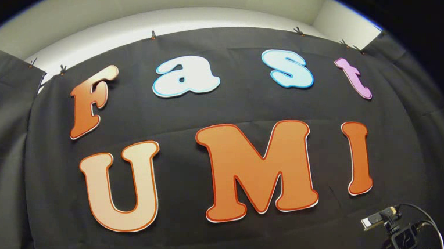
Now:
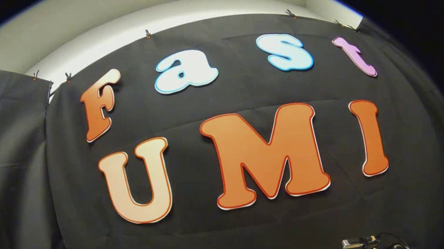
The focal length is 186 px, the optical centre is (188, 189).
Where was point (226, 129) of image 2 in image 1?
[223, 139]
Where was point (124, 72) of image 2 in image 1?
[122, 70]
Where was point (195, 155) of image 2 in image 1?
[187, 164]
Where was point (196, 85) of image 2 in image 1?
[195, 92]
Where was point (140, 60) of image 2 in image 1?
[141, 60]
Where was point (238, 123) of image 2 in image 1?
[235, 134]
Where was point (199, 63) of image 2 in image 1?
[201, 70]
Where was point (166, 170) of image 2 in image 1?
[154, 177]
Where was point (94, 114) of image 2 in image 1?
[83, 110]
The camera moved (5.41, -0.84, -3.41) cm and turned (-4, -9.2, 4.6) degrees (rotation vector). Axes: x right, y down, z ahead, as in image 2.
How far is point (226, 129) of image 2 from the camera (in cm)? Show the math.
In image 1: (223, 139)
Lens distortion: too large to triangulate
Depth by eye ≈ 54.2 cm
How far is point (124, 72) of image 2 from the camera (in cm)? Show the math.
In image 1: (122, 70)
Lens distortion: too large to triangulate
Depth by eye ≈ 67.1 cm
